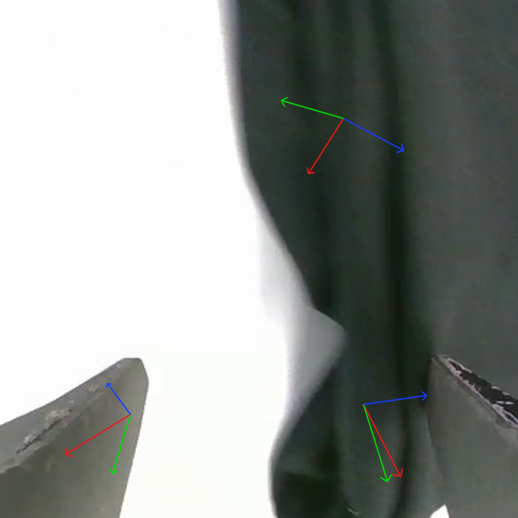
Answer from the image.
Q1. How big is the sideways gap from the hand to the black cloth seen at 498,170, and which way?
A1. 6.7 centimeters right

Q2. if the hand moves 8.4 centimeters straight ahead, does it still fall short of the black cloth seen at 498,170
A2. no

